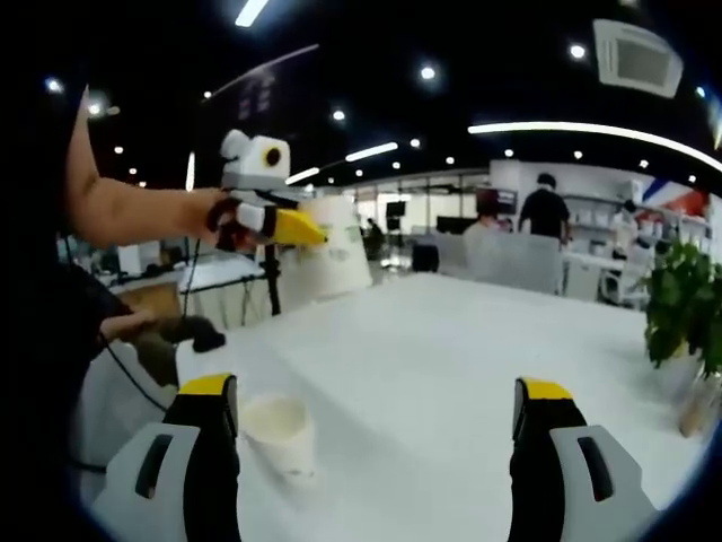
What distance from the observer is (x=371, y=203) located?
6.02 m

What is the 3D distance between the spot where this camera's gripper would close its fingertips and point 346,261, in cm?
10.4

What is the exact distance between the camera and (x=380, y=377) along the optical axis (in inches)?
16.56

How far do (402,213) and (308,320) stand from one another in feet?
14.73

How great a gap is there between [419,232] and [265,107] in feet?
19.12

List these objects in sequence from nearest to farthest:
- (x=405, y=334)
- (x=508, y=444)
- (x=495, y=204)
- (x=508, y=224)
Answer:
(x=508, y=444)
(x=405, y=334)
(x=495, y=204)
(x=508, y=224)

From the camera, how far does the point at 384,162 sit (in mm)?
5730

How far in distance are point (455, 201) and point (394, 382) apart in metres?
5.95

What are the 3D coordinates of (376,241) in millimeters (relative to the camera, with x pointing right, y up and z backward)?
(79, 890, -6259)

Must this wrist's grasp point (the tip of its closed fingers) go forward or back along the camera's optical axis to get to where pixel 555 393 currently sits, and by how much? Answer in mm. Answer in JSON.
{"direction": "back", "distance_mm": 58}

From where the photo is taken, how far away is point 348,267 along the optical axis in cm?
20.1

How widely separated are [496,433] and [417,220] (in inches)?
241.38

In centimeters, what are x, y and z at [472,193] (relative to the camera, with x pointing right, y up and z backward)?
(243.5, 200.3, -531.3)

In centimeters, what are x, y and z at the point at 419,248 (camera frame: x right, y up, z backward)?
(93.6, 53.0, -481.7)

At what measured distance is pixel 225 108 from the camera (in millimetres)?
571

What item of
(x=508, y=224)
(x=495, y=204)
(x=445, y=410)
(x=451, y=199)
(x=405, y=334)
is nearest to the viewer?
(x=445, y=410)

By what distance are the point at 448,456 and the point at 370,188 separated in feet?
20.35

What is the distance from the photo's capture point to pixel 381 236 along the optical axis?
619.7 centimetres

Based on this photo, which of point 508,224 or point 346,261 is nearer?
point 346,261

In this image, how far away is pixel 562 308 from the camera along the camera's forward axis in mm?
689

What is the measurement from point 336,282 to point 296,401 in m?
0.13

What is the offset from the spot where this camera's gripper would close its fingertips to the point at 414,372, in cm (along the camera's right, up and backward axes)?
(6.9, -13.3, -30.6)

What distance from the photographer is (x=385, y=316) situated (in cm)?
71.7

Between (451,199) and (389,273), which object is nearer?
(389,273)

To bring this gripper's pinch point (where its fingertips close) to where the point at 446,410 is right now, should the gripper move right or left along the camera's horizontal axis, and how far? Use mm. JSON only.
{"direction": "right", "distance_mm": 104}

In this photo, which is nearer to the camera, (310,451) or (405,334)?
(310,451)

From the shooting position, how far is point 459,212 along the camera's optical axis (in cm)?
561.7
